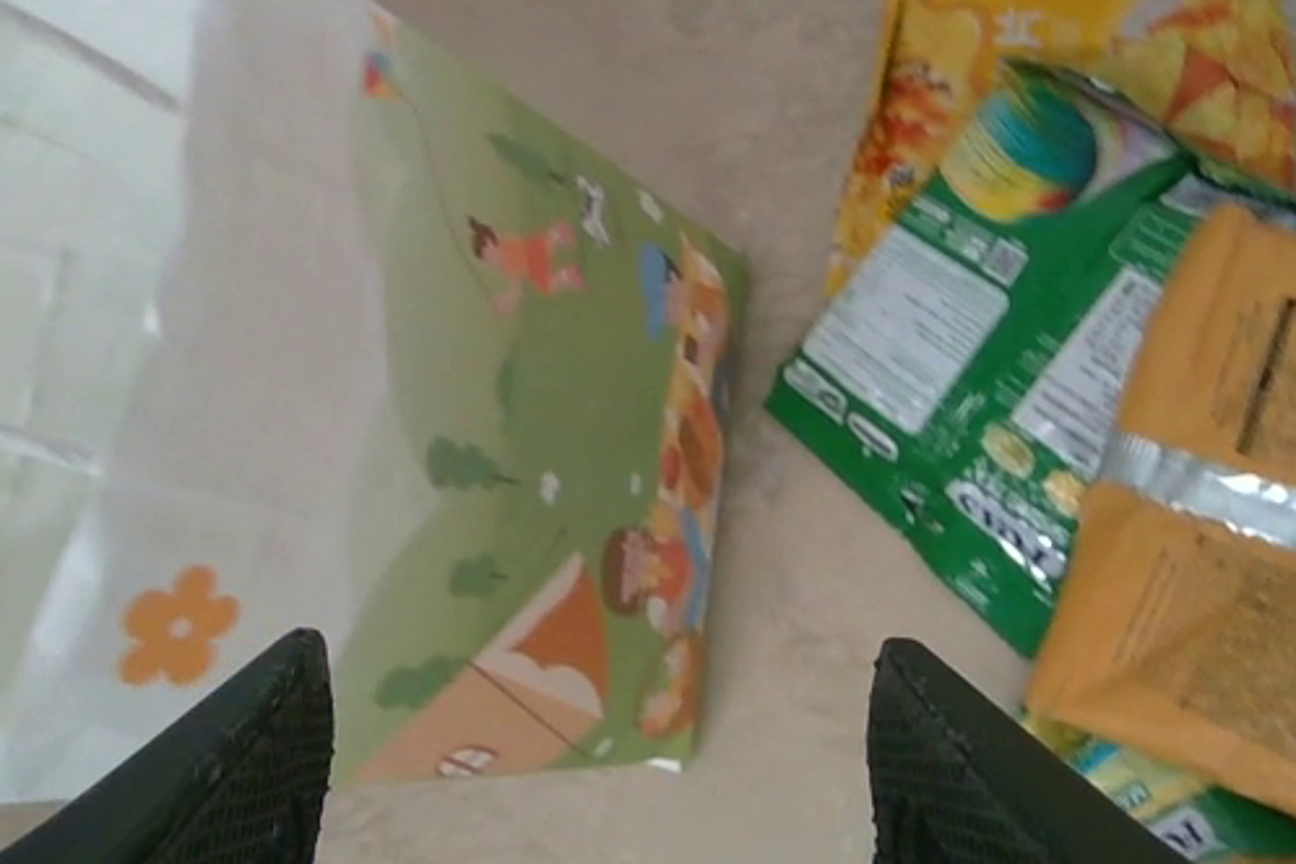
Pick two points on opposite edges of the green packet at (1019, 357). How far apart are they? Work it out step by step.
True size: about 15.7 cm
Opposite edges: (882, 516), (1196, 154)
Size in pixels = sqrt((1196 - 882)^2 + (516 - 154)^2) = 479 px
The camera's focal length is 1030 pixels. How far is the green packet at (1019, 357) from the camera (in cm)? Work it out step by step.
Depth = focal length * true size / size in pixels = 1030 * 15.7 / 479 = 33.8 cm
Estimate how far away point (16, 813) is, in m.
0.611
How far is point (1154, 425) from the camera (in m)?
0.301
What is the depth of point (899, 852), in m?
0.085
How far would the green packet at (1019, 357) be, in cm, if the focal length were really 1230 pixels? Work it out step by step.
Depth = focal length * true size / size in pixels = 1230 * 15.7 / 479 = 40.3 cm
